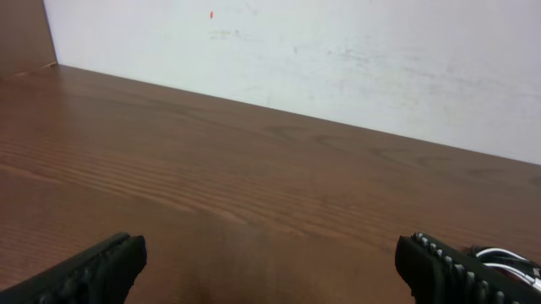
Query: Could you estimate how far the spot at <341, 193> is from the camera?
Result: 40.1 centimeters.
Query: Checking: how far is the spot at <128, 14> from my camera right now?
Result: 56.3 centimeters.
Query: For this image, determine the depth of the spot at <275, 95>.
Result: 60.8 centimeters.
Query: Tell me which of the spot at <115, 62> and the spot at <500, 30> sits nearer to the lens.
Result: The spot at <500, 30>.
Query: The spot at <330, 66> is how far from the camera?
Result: 56.3 centimeters.
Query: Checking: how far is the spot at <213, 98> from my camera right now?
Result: 61.8 centimeters.
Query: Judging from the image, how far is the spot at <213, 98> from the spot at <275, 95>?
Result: 13.9 centimeters.
